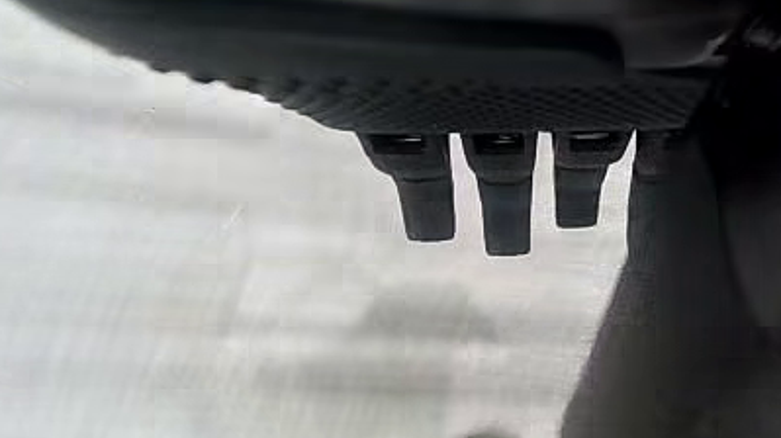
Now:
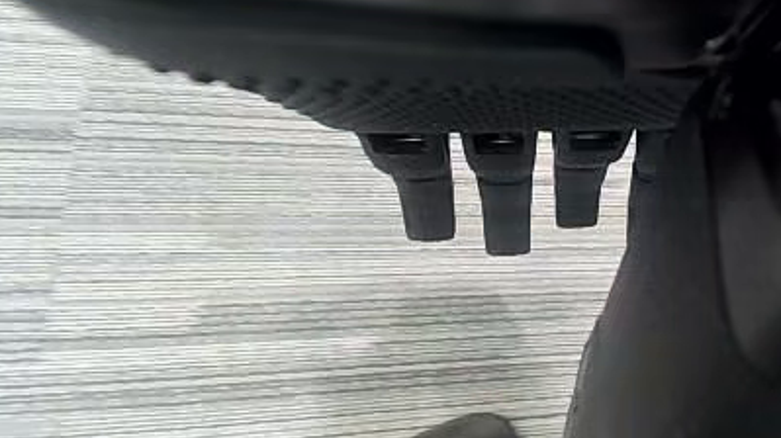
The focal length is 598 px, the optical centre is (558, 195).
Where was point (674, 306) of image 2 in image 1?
on the gripper
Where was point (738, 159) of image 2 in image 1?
on the gripper
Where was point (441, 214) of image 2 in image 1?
on the gripper
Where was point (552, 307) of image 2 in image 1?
hidden
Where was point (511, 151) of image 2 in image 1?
on the gripper
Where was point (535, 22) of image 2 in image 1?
on the gripper
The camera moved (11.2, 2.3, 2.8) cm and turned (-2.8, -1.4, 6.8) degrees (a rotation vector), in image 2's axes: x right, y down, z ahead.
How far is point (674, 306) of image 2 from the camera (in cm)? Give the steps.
Same point in image 1: it moves with the camera, so can't triangulate
Depth by eye ≈ 6.6 cm
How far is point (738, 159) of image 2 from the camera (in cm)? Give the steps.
Same point in image 1: it moves with the camera, so can't triangulate
Depth by eye ≈ 6.2 cm
